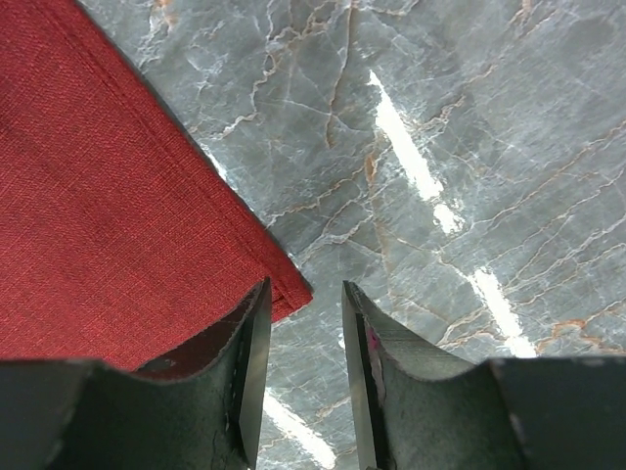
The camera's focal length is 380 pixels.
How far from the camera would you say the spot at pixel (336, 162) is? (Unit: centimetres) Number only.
14.0
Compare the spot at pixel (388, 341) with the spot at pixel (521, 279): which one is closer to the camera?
spot at pixel (388, 341)
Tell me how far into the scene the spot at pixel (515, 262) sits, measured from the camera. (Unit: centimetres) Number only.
15.8
